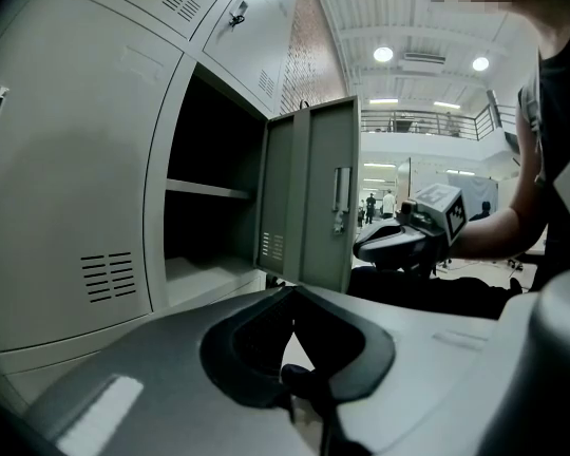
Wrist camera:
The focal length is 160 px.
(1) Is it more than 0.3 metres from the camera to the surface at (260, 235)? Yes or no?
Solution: Yes.
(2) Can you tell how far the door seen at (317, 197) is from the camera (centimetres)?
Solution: 34.5 centimetres.
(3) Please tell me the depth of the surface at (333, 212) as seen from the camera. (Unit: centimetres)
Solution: 32.6 centimetres.
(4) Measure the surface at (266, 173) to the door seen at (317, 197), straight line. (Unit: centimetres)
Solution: 17.4 centimetres.
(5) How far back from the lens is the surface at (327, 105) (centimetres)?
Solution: 29.7 centimetres.
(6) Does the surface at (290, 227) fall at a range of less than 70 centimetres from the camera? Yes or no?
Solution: Yes.
